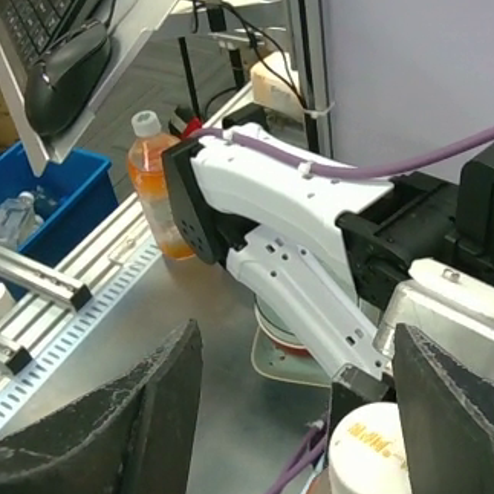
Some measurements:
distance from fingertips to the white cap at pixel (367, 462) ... 1.4 inches
